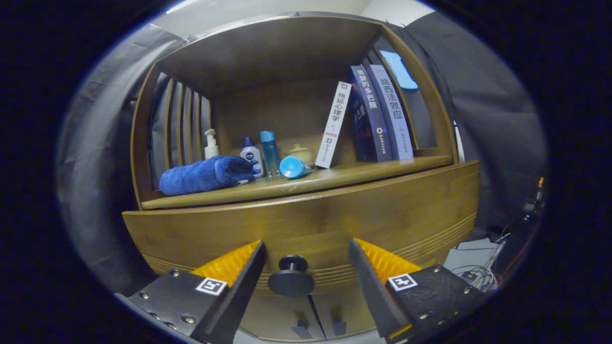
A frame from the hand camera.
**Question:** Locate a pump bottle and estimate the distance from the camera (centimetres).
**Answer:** (x=210, y=145), 42.6 centimetres

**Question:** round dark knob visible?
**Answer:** Yes

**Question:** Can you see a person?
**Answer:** No

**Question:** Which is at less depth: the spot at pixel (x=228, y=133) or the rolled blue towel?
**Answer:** rolled blue towel

